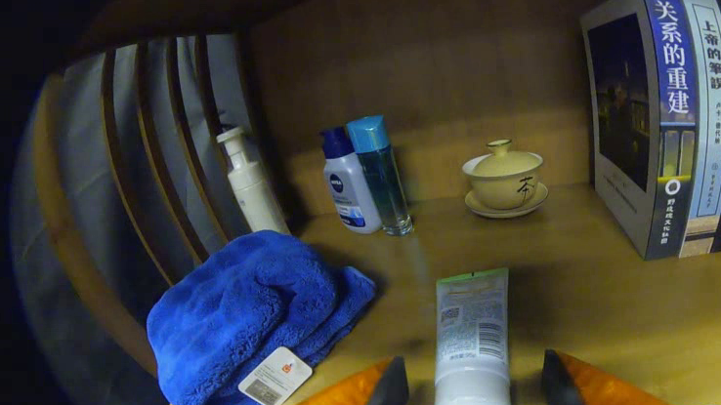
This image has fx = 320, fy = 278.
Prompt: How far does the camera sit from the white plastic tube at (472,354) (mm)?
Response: 128mm.

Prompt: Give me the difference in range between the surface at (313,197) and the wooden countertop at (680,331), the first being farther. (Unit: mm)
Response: 403mm.

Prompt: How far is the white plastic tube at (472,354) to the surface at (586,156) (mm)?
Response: 331mm.

